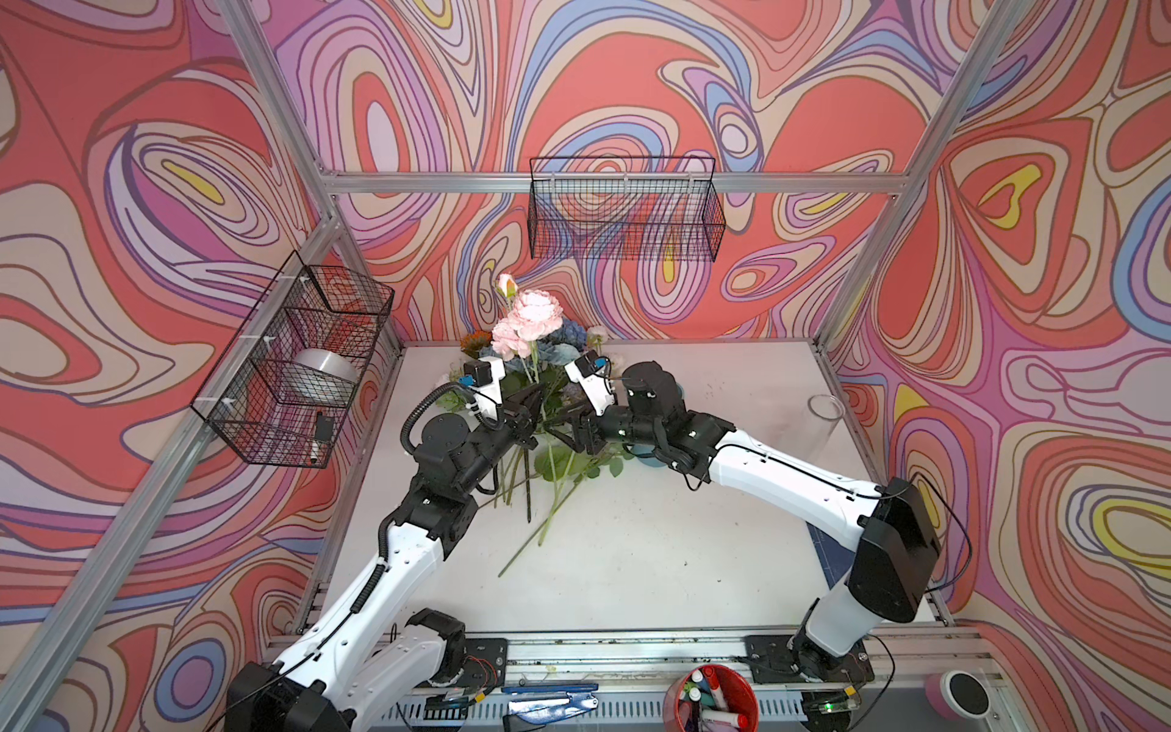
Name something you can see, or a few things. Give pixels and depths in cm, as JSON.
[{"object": "silver tape roll", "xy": [331, 377], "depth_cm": 71.2}]
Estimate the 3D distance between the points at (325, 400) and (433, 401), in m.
0.381
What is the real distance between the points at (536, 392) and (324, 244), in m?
0.569
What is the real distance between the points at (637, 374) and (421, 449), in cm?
29.0
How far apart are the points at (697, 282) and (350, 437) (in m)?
0.929
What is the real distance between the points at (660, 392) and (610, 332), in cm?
71.2
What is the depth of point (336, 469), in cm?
99.1
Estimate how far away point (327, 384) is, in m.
0.729
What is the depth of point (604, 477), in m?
0.976
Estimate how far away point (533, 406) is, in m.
0.699
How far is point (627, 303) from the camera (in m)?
1.200
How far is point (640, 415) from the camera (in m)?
0.617
